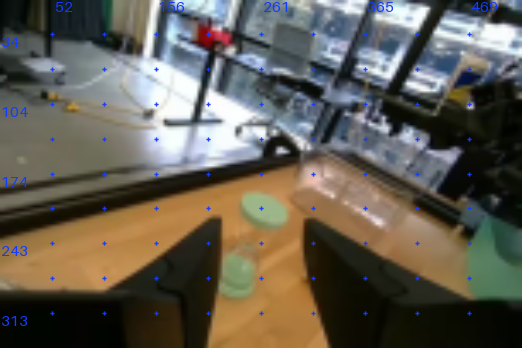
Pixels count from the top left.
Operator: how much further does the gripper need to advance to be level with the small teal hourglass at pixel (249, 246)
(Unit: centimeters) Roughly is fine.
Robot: 15
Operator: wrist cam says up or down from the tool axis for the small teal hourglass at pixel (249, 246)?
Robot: down
